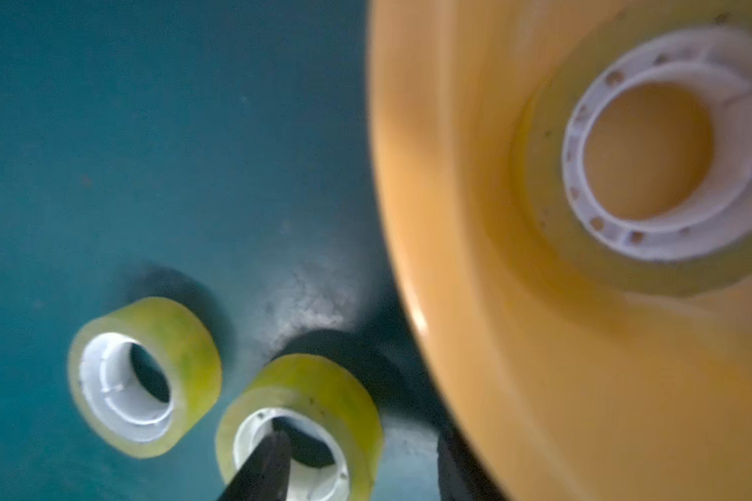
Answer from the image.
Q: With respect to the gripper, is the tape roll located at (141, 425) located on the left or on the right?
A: left
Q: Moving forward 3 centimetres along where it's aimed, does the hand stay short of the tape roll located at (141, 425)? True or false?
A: False
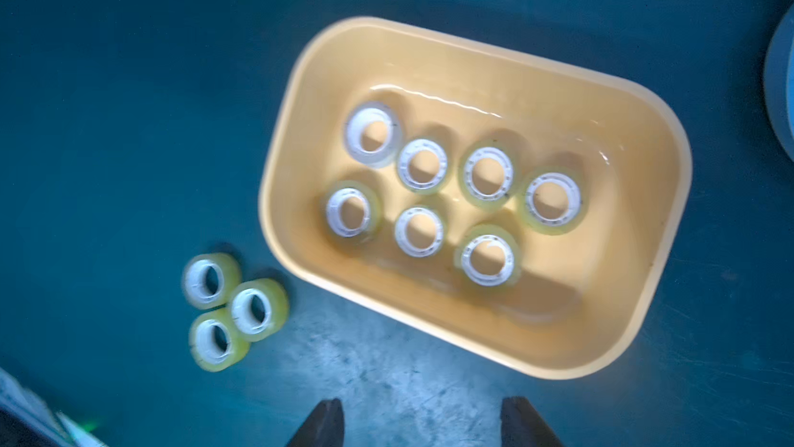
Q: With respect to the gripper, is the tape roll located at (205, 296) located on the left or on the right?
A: left
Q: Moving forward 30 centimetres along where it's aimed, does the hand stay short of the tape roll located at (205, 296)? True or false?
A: False
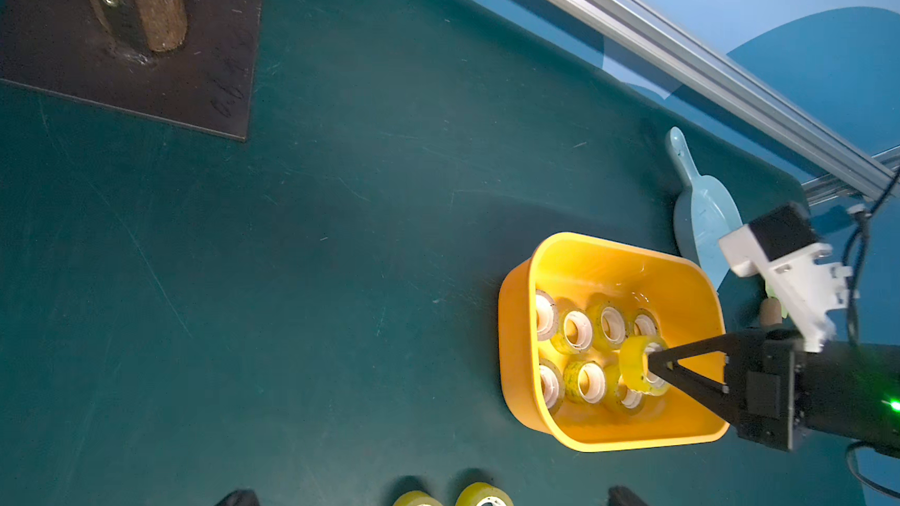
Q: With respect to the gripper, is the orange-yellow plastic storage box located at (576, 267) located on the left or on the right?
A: right
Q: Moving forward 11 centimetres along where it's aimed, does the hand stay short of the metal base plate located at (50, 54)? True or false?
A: True
